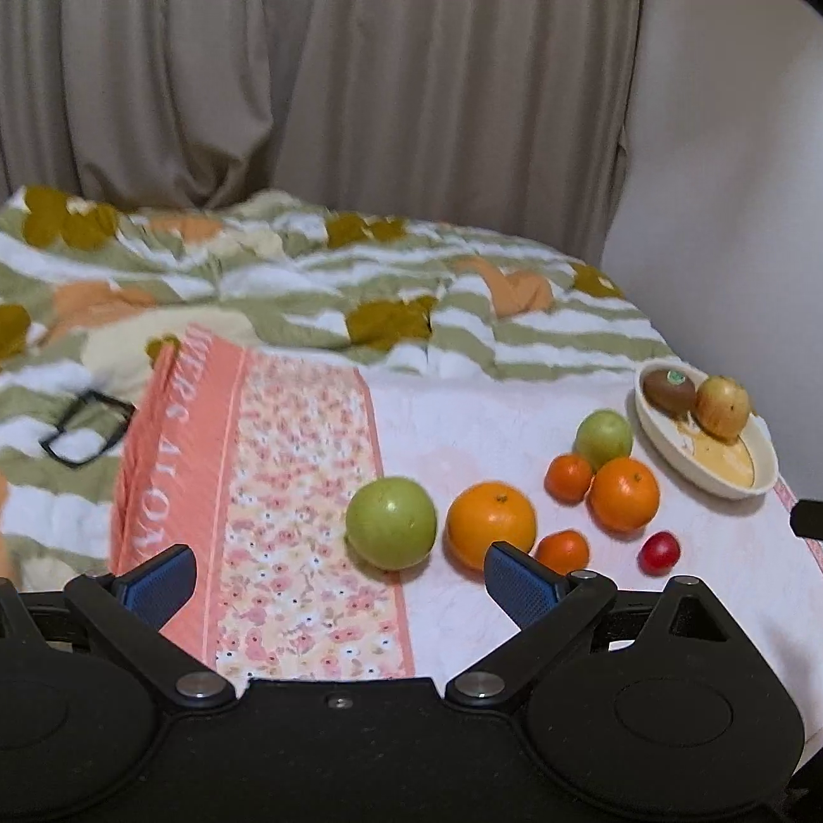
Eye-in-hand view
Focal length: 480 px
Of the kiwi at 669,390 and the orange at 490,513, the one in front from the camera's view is the orange.
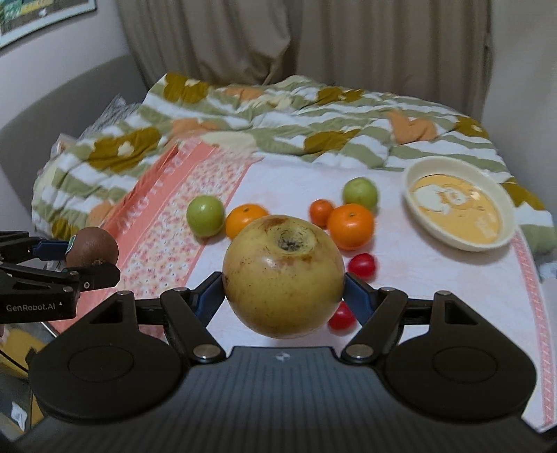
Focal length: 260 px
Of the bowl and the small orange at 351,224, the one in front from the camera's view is the small orange.
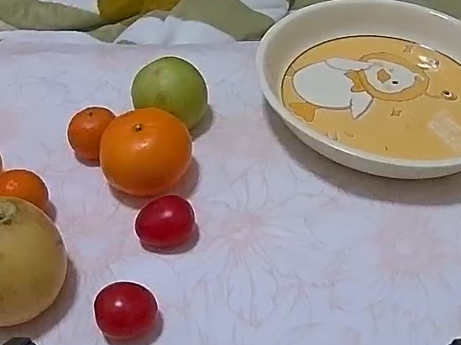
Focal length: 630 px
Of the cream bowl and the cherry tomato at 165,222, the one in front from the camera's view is the cherry tomato.
